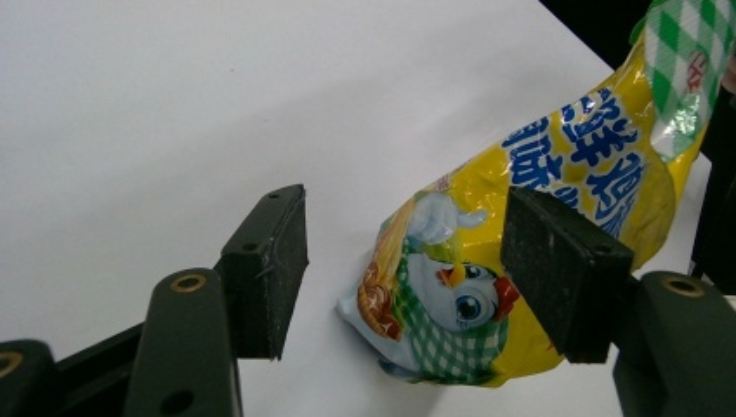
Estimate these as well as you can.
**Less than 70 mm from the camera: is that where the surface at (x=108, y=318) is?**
no

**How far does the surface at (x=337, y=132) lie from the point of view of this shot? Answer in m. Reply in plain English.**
The depth of the surface at (x=337, y=132) is 0.276 m.

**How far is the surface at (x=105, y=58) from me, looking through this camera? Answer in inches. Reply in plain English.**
Along the camera's viewing axis, the surface at (x=105, y=58) is 9.0 in out.

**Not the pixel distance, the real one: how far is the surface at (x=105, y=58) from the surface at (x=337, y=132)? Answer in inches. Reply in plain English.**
Going straight from the surface at (x=105, y=58) to the surface at (x=337, y=132) covers 6.0 in.

